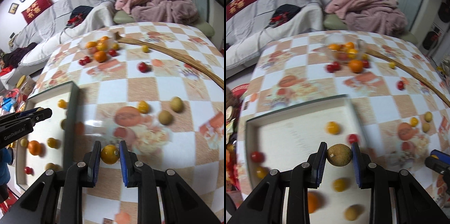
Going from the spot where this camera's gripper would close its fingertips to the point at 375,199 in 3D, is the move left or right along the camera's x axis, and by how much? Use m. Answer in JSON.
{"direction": "right", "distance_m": 0.021}

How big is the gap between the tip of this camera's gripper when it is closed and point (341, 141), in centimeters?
5.3

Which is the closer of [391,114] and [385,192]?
[385,192]

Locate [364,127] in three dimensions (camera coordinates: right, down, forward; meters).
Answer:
(0.050, 0.029, 0.198)

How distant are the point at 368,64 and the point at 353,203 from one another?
1.048ft

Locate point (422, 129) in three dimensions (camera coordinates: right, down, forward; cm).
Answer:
(21.1, 4.0, 20.3)

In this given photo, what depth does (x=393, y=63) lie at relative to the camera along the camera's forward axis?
0.897 feet

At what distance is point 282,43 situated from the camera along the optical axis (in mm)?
318

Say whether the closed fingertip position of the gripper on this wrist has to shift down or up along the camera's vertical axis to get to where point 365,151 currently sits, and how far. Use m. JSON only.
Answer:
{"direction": "down", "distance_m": 0.022}

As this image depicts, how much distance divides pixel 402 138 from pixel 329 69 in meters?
0.230

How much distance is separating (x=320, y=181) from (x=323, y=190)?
100 mm

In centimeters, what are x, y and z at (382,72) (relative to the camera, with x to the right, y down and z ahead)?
(12.7, -11.5, 27.2)

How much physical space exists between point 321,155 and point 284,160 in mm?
111

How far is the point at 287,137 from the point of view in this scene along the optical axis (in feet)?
0.576

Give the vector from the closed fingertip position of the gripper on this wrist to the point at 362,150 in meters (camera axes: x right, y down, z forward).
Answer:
(0.039, 0.021, 0.034)

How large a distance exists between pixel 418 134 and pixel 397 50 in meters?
0.366

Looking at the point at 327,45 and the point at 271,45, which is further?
the point at 271,45

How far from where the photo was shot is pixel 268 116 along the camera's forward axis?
166 millimetres

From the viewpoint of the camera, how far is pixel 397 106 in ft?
0.739

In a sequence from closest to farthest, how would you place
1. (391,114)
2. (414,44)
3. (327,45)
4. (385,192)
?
(385,192) → (391,114) → (327,45) → (414,44)

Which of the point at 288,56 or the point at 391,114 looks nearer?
the point at 391,114

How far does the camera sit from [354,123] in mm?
184

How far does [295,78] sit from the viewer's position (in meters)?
0.241

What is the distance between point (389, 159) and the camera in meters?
0.172

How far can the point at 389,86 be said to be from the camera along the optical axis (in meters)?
0.250

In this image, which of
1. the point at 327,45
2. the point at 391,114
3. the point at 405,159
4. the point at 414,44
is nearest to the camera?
the point at 405,159

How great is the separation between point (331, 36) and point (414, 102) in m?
0.309
